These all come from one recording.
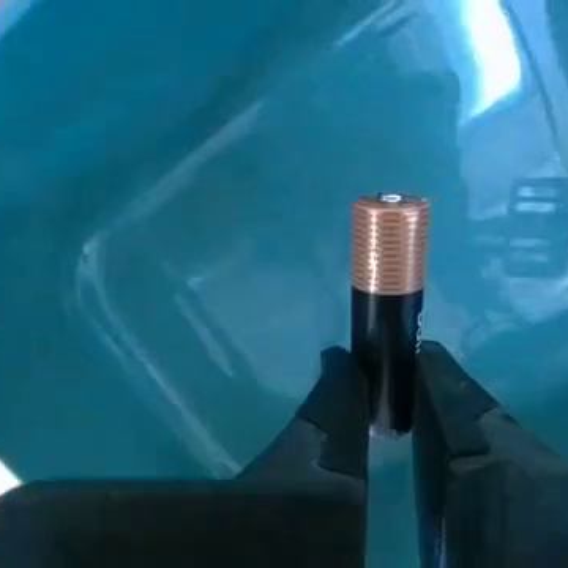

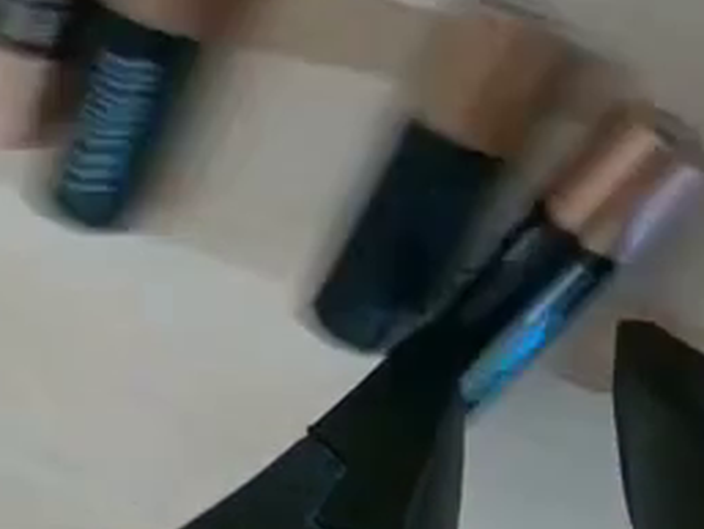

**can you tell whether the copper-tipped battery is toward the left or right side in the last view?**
right

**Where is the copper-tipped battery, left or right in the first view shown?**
right

